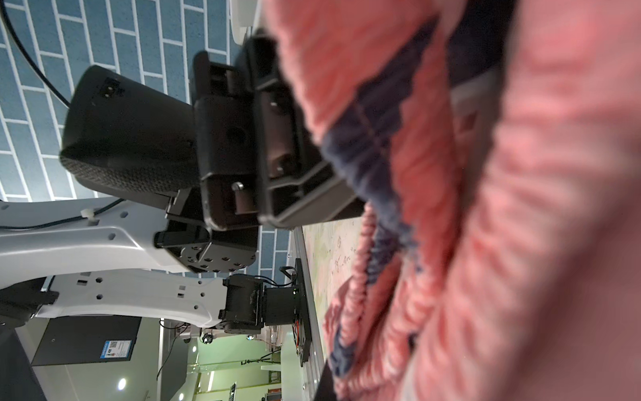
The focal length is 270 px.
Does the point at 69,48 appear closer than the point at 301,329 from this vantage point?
No

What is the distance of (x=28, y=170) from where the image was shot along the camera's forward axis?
23.10 inches

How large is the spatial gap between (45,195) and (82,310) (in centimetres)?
43.4

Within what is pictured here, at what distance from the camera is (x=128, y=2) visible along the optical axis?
20.18 inches

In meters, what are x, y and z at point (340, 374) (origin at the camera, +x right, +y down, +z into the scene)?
(0.005, 0.042, 0.068)

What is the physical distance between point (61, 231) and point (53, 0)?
0.472 m

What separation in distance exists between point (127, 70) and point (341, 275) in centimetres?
57.2

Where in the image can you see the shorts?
(537,212)

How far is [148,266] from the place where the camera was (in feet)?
0.839

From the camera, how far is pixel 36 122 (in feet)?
1.825

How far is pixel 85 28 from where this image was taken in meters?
0.517

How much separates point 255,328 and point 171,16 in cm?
55.1

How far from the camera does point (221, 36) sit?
55.4cm

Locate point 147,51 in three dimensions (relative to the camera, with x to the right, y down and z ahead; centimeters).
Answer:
(-32.7, -26.4, 54.4)

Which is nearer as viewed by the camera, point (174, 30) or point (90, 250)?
point (90, 250)

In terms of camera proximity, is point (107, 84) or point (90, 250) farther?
point (90, 250)

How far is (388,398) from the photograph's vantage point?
5.9 centimetres

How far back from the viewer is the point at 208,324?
1.371 feet
